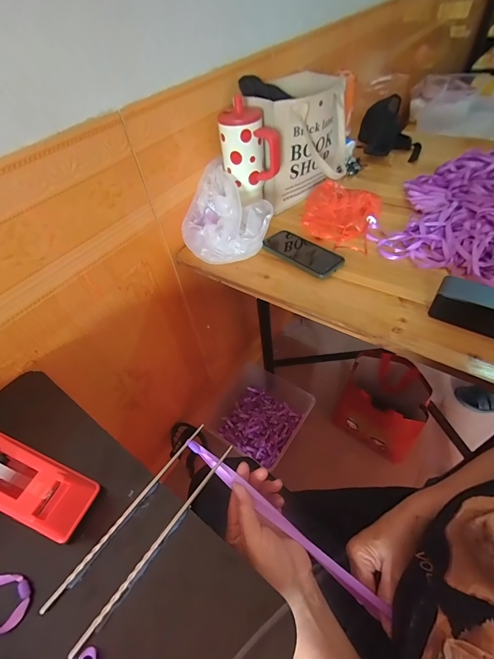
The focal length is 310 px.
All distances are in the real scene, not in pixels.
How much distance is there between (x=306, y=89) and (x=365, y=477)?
1.19 meters

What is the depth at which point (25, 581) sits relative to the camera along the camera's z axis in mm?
310

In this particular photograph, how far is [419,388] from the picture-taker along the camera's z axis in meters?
1.02

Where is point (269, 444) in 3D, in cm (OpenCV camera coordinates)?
(7.8, 40.3, 109.4)

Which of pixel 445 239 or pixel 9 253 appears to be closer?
pixel 9 253

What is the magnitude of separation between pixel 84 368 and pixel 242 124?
559mm

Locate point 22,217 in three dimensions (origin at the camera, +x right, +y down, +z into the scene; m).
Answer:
(-0.313, -0.156, 0.435)

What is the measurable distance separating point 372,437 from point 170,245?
2.796 ft

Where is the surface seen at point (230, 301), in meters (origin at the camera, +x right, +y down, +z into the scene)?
(-0.051, -0.087, 0.977)

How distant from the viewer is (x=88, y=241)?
1.743 ft

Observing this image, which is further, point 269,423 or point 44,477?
point 269,423

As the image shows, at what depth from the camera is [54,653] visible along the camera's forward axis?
0.29 metres

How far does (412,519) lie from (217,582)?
0.24 meters

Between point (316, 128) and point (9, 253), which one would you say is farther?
point (316, 128)

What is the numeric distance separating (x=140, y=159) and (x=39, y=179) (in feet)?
0.60

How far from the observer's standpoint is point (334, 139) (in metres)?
0.73

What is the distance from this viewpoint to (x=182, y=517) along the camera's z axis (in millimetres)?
336

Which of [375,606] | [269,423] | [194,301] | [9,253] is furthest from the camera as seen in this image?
[269,423]

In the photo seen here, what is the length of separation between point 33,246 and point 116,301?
7.10 inches

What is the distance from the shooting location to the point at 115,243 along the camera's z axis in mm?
581

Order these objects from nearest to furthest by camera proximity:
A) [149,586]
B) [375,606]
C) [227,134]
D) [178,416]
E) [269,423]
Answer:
[149,586] < [375,606] < [227,134] < [178,416] < [269,423]

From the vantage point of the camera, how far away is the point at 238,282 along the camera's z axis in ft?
2.02

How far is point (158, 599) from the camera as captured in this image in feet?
0.97
